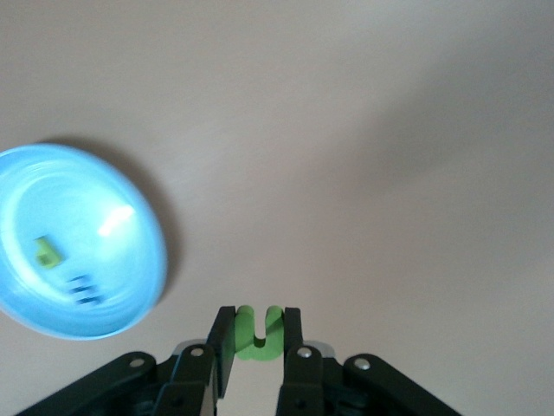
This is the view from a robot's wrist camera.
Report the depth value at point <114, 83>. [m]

0.294 m

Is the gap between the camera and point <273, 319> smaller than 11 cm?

no

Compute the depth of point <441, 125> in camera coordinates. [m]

0.284 m

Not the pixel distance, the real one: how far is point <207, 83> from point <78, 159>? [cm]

13.5 cm

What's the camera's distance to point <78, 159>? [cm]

29.9 cm

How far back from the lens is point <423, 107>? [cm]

28.1 cm

